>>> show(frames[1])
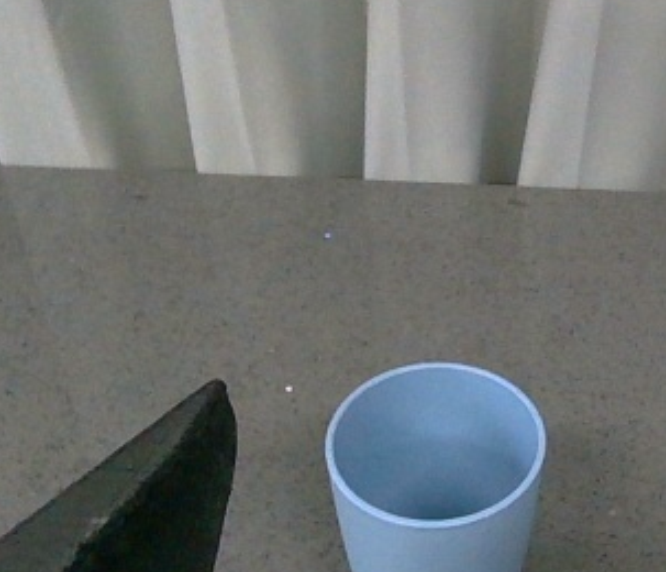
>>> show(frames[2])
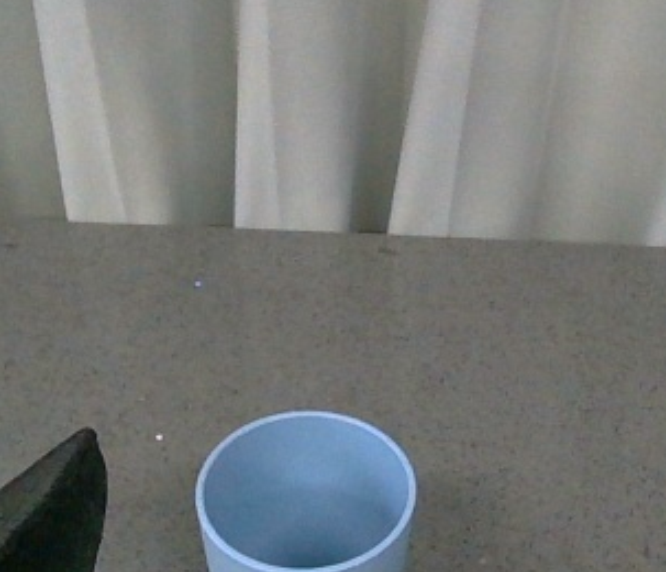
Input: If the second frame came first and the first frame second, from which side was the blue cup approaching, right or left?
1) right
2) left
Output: 2
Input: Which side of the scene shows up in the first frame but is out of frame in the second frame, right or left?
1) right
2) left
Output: 2
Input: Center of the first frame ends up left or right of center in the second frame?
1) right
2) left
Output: 2
